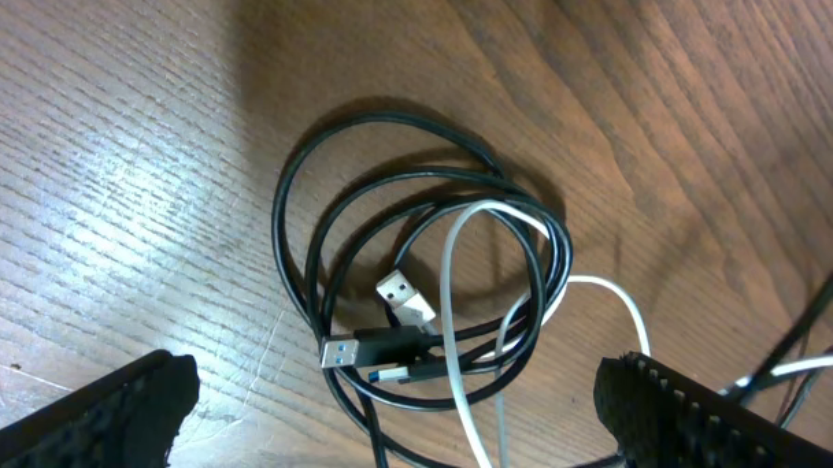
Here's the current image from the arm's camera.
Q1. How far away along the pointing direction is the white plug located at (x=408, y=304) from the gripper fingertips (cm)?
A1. 9.0 cm

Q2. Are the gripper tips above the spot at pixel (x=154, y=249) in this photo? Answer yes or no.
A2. no

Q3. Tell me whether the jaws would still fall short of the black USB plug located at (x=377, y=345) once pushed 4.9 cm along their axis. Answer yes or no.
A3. yes

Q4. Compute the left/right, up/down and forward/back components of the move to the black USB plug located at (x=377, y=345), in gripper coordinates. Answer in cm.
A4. left 0.8 cm; down 5.6 cm; forward 7.4 cm

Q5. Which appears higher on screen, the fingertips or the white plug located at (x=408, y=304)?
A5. the white plug located at (x=408, y=304)

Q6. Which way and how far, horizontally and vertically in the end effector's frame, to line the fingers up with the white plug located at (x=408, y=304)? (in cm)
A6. right 0.5 cm; down 4.7 cm

